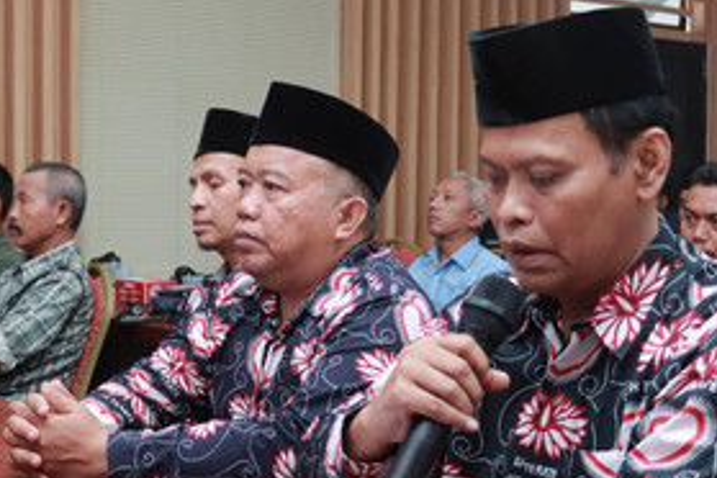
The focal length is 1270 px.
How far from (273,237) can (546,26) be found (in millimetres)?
801

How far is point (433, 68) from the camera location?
24.9 ft

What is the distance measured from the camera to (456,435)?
4.62 feet

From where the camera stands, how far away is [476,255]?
4.90 metres

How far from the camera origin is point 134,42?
663 cm

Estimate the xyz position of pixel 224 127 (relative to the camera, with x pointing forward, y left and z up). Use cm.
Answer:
(301, 32, 26)

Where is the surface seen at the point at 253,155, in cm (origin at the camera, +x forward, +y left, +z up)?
(204, 17, 13)

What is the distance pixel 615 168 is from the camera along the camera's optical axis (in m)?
1.27

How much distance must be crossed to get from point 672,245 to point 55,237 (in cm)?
298

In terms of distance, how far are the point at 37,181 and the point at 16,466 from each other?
2.32m

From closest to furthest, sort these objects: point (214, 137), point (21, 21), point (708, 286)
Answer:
point (708, 286), point (214, 137), point (21, 21)

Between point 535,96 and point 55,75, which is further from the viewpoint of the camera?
point 55,75

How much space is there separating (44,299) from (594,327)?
108 inches

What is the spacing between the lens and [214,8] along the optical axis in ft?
22.6

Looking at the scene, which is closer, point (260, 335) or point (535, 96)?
point (535, 96)

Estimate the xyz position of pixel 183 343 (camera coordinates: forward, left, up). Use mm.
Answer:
(2181, 303, -180)

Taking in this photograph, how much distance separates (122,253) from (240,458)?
16.6 feet

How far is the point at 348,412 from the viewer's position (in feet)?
4.87

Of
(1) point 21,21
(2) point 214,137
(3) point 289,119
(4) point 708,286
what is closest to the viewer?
(4) point 708,286

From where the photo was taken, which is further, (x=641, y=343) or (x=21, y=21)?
(x=21, y=21)

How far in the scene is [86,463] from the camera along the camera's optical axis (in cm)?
167

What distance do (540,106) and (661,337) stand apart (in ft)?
0.85

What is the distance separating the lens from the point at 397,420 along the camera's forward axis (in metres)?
1.36
